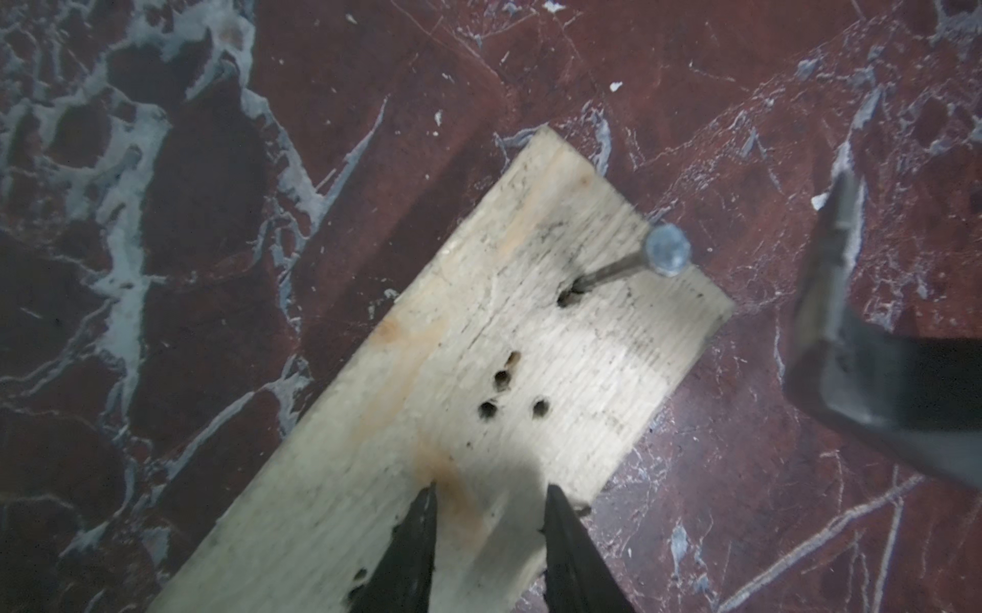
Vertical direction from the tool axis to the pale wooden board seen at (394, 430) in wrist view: Up.
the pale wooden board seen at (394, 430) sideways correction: Left: 0.028m.
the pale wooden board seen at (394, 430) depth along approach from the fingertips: 0.011m.
